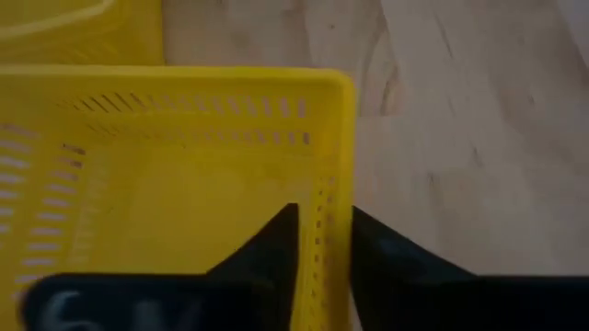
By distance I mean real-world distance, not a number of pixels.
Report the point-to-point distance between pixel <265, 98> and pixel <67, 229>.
115 mm
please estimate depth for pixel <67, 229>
138 mm
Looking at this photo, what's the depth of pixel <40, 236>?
129 mm
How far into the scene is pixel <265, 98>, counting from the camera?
105 mm
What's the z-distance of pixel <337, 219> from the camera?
83 mm
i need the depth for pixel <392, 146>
143 mm
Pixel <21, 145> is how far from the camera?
121 mm
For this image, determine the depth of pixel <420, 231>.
131 mm
